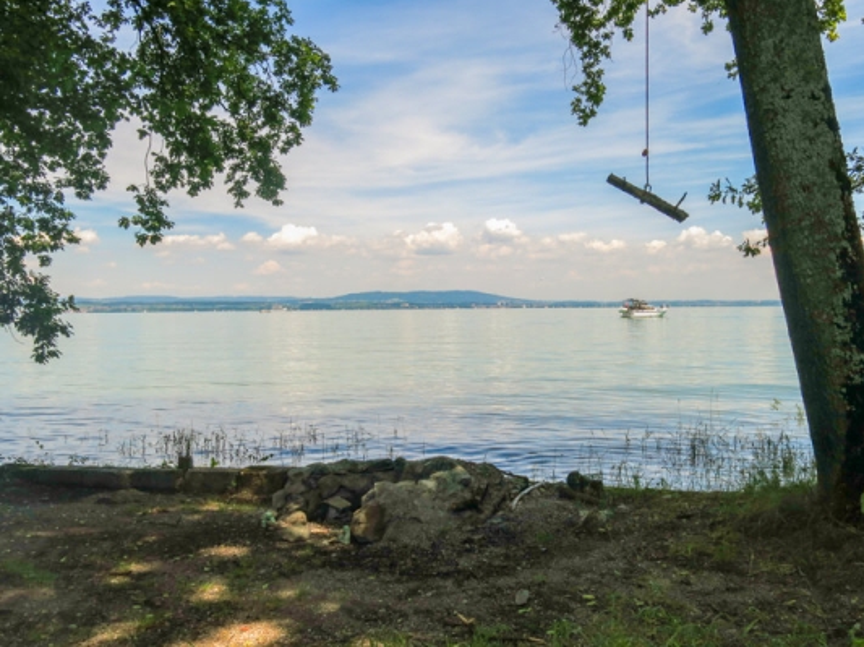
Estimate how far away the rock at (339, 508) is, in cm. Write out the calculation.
Endpoints: (325, 504), (352, 504)
Physical size ~ 26.0 cm
Size in pixels = 352 - 325 = 27 px
Focal length ~ 740 px
Distance = focal length * physical size / size in pixels = 740 * 26.0 / 27 = 712.6 cm
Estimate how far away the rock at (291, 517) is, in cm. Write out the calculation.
Endpoints: (278, 518), (307, 517)
Physical size ~ 25.8 cm
Size in pixels = sqrt((307 - 278)**2 + (518 - 517)**2) = 29 px
Distance = focal length * physical size / size in pixels = 740 * 25.8 / 29 = 658.3 cm
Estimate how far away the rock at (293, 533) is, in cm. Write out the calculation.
Endpoints: (276, 532), (310, 534)
Physical size ~ 29.3 cm
Size in pixels = sqrt((310 - 276)**2 + (534 - 532)**2) = 34 px
Distance = focal length * physical size / size in pixels = 740 * 29.3 / 34 = 637.7 cm
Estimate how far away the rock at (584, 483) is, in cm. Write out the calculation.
Endpoints: (566, 477), (603, 491)
Physical size ~ 41.3 cm
Size in pixels = sqrt((603 - 566)**2 + (491 - 477)**2) = 40 px
Distance = focal length * physical size / size in pixels = 740 * 41.3 / 40 = 764.0 cm
